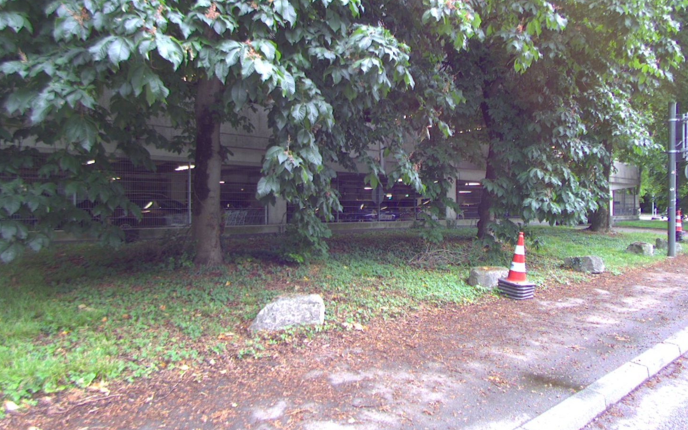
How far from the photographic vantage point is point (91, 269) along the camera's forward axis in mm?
6301

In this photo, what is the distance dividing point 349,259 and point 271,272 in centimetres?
227

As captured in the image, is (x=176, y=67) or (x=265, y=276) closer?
(x=176, y=67)

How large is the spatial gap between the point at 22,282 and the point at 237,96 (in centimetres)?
404

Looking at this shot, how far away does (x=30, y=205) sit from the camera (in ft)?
15.3

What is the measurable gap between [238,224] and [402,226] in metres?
6.16

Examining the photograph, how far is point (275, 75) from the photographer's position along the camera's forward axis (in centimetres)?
322

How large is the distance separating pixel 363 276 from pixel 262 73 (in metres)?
4.77

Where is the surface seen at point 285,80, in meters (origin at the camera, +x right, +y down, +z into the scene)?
(-0.43, -0.95, 3.42)

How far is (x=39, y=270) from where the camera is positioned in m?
6.13

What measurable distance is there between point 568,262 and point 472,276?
3424 mm

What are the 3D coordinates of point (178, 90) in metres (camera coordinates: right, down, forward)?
(-1.51, -1.10, 4.24)

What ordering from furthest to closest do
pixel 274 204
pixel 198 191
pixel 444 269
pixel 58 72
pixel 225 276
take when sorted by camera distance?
pixel 444 269 → pixel 198 191 → pixel 225 276 → pixel 274 204 → pixel 58 72

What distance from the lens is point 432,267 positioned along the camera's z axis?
890cm

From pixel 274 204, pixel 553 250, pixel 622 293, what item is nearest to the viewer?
pixel 274 204

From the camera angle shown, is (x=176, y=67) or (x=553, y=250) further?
(x=553, y=250)

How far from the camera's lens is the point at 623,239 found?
1575 centimetres

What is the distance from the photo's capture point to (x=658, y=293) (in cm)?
749

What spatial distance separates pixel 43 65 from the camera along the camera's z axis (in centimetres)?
329

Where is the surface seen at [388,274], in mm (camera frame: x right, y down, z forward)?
(730, 942, 7819)

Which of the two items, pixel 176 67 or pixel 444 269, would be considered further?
pixel 444 269

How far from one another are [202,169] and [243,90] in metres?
3.96

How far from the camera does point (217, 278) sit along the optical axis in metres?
6.39
